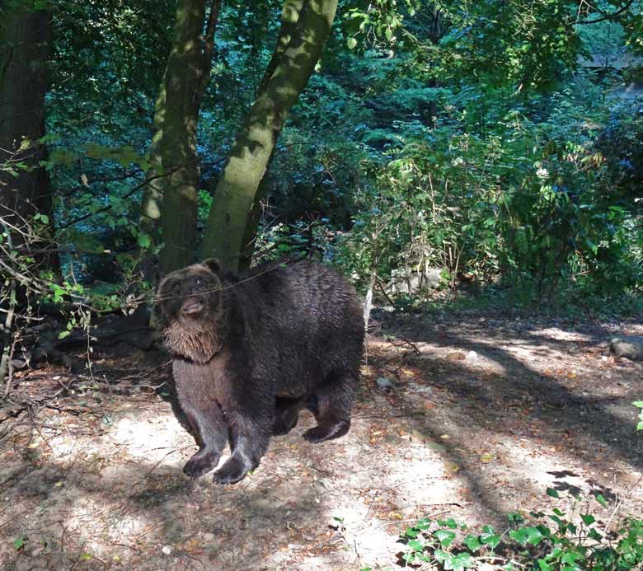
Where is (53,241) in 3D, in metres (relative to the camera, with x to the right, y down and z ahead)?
(-1.82, -0.30, 4.75)

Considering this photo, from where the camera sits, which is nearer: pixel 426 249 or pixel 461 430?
pixel 461 430

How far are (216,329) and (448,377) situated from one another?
109 inches

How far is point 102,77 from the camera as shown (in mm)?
10203

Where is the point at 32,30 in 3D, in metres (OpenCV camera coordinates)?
(-2.96, -2.61, 7.18)

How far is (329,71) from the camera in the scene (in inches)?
965

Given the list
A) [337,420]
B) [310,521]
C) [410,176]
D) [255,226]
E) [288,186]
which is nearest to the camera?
[310,521]

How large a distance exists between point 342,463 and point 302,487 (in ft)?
1.48

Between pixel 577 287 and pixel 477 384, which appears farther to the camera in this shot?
pixel 577 287

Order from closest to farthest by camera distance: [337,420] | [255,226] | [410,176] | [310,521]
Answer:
[310,521] < [337,420] < [255,226] < [410,176]

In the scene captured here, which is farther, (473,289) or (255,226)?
(473,289)

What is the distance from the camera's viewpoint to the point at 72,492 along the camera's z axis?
15.9 feet

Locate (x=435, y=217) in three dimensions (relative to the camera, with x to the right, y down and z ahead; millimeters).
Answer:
(1689, -1012, 10352)

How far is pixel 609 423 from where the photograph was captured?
582 cm

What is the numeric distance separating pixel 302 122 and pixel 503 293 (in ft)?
24.0

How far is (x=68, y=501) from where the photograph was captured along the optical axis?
4754 mm

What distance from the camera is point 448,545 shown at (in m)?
3.94

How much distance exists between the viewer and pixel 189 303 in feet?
15.7

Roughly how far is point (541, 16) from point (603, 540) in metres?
6.98

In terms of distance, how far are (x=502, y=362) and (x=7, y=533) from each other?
4825 millimetres

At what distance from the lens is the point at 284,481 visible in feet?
16.4

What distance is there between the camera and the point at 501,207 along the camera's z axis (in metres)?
10.7

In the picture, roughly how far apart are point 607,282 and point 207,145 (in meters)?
8.65
